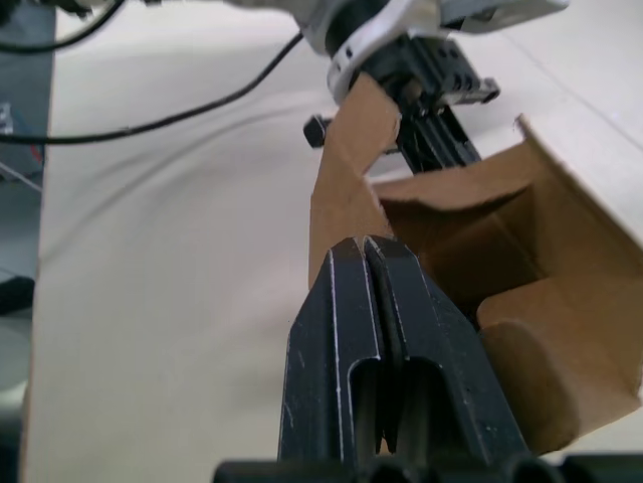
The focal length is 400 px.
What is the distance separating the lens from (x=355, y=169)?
0.368ft

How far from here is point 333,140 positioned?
0.121 m

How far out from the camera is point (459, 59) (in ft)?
0.585

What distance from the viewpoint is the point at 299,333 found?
64 mm

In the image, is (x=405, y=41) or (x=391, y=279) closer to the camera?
(x=391, y=279)

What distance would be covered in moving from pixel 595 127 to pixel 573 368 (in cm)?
25.7

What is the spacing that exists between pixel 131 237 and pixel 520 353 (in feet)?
0.674

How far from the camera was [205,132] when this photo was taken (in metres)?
0.261

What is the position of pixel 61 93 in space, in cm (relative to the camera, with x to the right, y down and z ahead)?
(-18.9, -10.6, 28.2)

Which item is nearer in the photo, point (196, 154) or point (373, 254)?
point (373, 254)

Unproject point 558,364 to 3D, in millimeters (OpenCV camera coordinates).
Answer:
(47, 25, 78)

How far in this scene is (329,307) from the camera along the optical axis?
0.215 feet

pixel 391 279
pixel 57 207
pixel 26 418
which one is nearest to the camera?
pixel 391 279

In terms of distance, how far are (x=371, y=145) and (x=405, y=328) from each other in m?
0.061

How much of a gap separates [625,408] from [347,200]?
7.9cm

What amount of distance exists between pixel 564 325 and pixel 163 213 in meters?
0.206

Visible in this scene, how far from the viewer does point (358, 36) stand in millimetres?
175

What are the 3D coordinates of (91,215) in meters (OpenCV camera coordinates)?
(-0.134, -0.013, 0.228)

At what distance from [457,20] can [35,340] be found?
0.240 m

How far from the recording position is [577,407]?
7.6 centimetres

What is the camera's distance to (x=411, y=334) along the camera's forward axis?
61 millimetres

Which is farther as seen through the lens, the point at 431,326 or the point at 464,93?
the point at 464,93

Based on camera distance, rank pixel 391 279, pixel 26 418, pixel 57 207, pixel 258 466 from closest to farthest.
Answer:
pixel 258 466 < pixel 391 279 < pixel 26 418 < pixel 57 207
